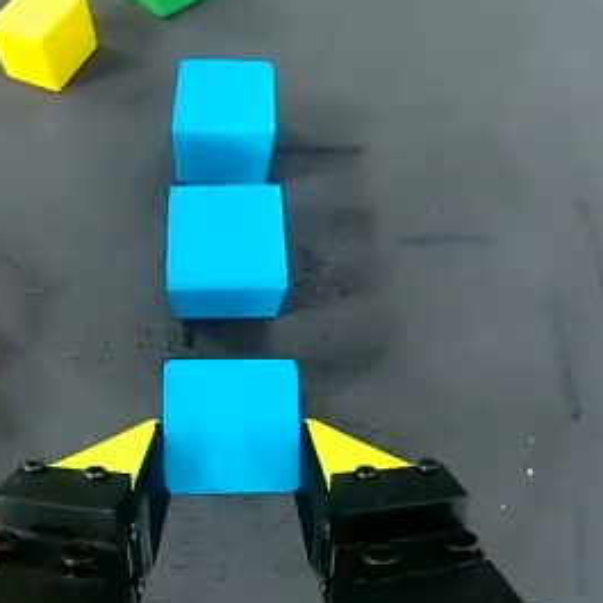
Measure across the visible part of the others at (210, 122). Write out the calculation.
Real size ≈ 3.0 cm
Opposite edges: (171, 122), (276, 122)
Size in the image = 276 - 171 = 105 px
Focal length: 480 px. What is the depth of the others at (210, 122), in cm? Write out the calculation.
Depth = focal length * real size / size in the image = 480 * 3.0 / 105 = 13.7 cm
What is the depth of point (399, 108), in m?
0.18
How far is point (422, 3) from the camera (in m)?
0.21
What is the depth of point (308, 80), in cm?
18.0
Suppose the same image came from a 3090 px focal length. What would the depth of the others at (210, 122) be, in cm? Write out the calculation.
Depth = focal length * real size / size in the image = 3090 * 3.0 / 105 = 88.3 cm
